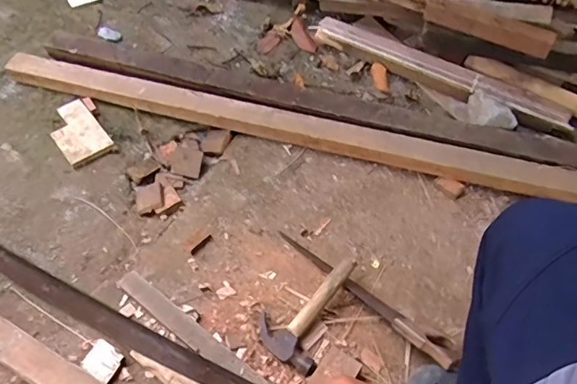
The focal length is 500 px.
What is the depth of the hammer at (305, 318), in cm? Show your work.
Edge pixels: (348, 259), (302, 377)
Physical size parallel to the image plane ≈ 22.0 cm
Apparent size = √((348 - 302)² + (377 - 259)²) = 127 px
Depth = focal length · physical size / apparent size = 500 · 22.0 / 127 = 86.6 cm
